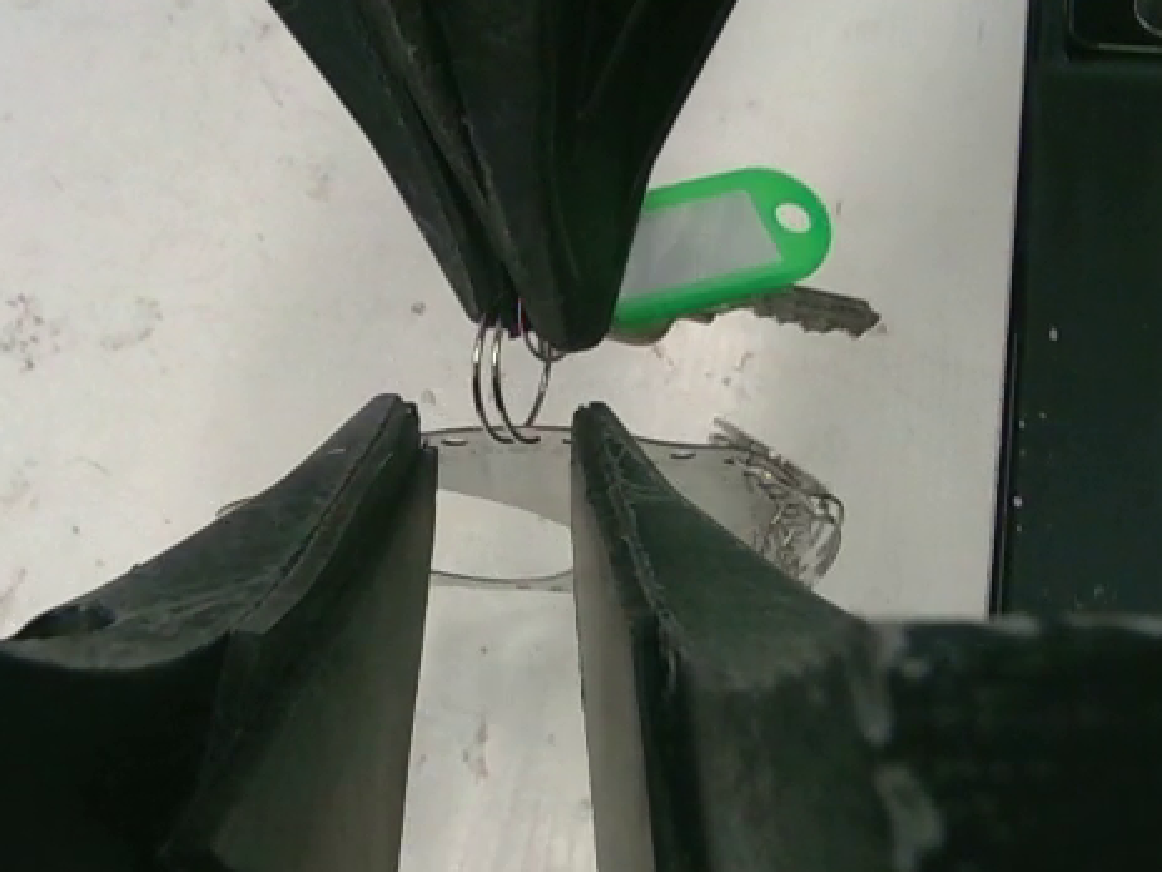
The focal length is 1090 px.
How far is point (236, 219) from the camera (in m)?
0.43
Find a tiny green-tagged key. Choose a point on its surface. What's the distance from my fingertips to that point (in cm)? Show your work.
Where the fingertips would meet: pixel (492, 420), depth ≈ 14.9 cm
Tiny green-tagged key: pixel (732, 244), depth ≈ 17.1 cm
Forward = object depth − fingertip depth = 17.1 − 14.9 = 2.2 cm
Right of the fingertips ≈ 3.7 cm
Down from the fingertips ≈ -2.5 cm
Straight-line distance = √(forward² + right² + down²) = √(2.2² + 3.7² + (-2.5)²) = 5.0 cm
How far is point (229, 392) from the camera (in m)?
0.38
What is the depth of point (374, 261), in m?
0.40
